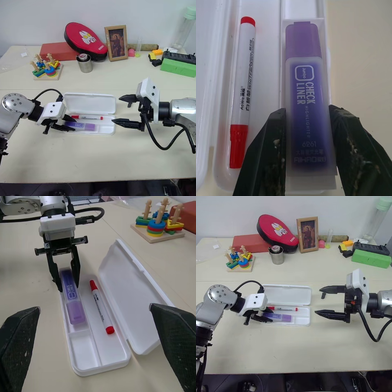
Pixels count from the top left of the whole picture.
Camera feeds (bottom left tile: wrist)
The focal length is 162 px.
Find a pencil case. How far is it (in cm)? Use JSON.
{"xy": [123, 298], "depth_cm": 27.5}
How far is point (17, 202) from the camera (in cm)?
28.7
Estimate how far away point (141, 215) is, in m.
0.63
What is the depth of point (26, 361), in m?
0.08
